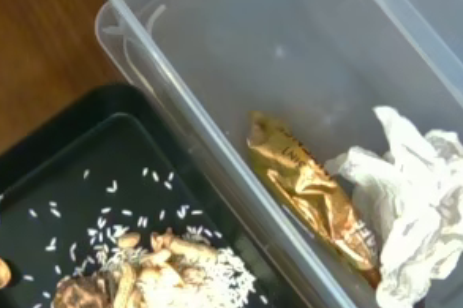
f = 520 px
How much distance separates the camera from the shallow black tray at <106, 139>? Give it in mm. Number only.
362
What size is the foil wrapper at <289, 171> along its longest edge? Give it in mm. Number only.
121
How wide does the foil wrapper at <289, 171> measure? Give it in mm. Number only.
32
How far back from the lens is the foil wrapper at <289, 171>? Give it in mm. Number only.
334
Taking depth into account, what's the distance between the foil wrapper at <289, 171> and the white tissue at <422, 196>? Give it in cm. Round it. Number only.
8
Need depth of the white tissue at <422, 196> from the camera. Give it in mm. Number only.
313
